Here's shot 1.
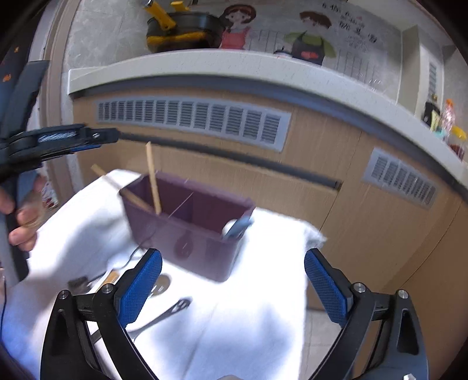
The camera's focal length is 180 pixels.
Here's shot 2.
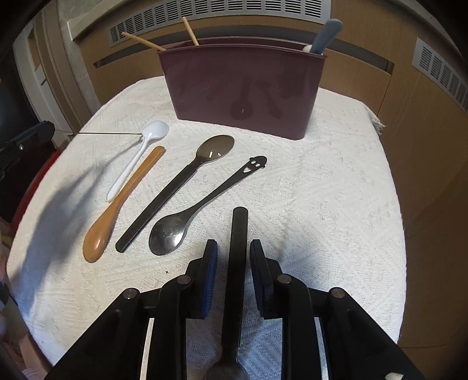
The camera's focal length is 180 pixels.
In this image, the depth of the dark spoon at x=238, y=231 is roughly 131 millimetres.
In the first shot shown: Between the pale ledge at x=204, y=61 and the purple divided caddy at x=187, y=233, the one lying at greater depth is the pale ledge.
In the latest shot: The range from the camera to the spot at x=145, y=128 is 216 millimetres.
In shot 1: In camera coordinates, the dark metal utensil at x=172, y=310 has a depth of 200 millimetres.
